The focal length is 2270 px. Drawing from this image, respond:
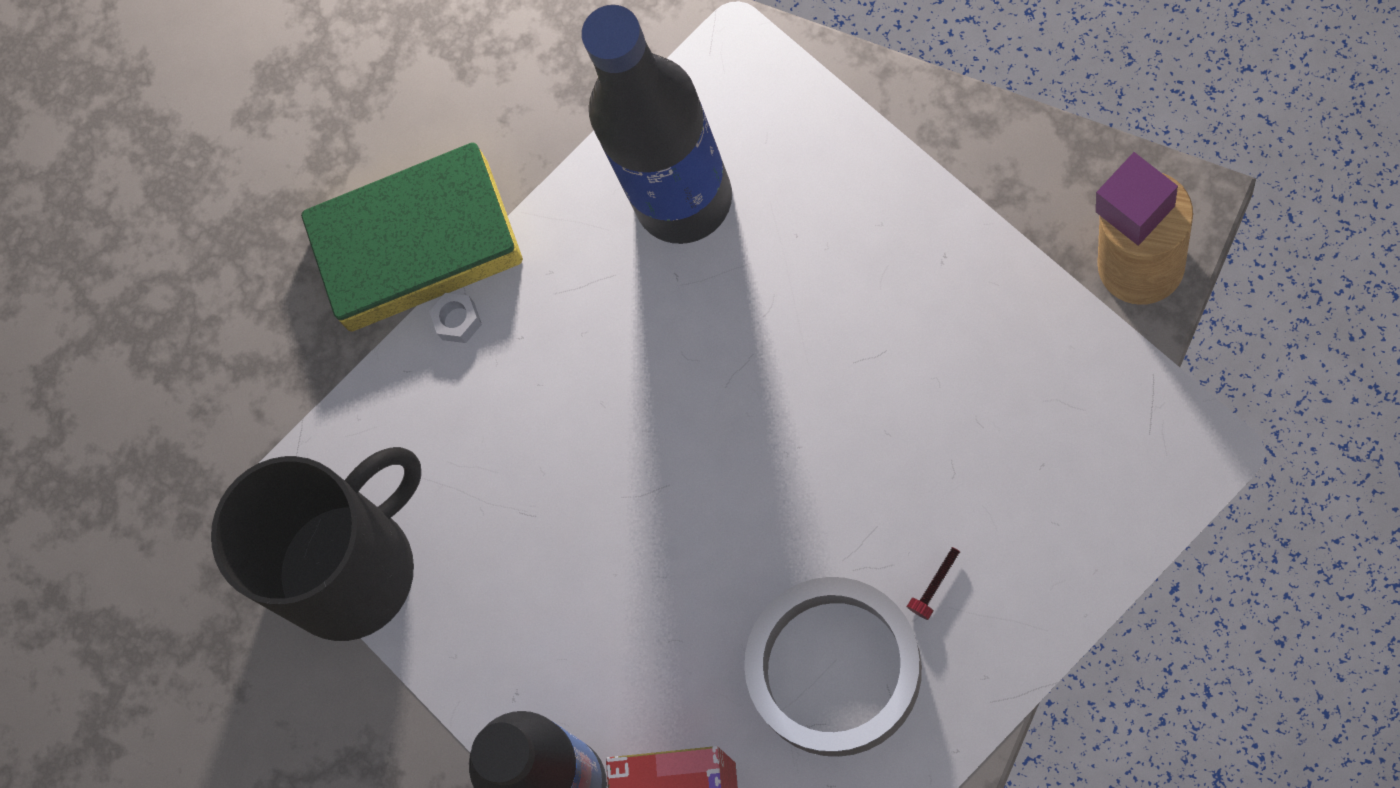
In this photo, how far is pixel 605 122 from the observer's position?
47.85 inches

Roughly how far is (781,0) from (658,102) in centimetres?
121.8

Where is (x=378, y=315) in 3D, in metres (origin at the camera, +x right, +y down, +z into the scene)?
(-0.193, -0.047, 1.362)

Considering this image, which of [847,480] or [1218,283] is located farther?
[1218,283]

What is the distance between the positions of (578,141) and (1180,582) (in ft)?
3.245

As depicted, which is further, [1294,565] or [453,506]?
[1294,565]

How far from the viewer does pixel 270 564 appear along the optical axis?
1314mm

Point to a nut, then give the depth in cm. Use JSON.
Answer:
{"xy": [452, 304], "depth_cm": 135.9}

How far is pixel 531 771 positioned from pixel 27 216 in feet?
1.739

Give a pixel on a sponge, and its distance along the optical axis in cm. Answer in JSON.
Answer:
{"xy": [411, 237], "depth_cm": 135.3}

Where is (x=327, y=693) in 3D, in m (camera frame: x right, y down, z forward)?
(-0.215, 0.173, 1.313)

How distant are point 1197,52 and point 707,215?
3.660 feet

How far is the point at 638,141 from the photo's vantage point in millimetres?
1216

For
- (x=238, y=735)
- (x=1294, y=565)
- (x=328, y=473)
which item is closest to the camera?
(x=328, y=473)

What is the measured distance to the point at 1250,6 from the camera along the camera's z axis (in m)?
2.304

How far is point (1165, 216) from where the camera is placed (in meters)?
1.229

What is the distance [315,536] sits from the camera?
4.383 ft

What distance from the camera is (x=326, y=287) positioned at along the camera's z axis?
1353 millimetres

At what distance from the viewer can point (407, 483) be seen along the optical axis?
1299 mm
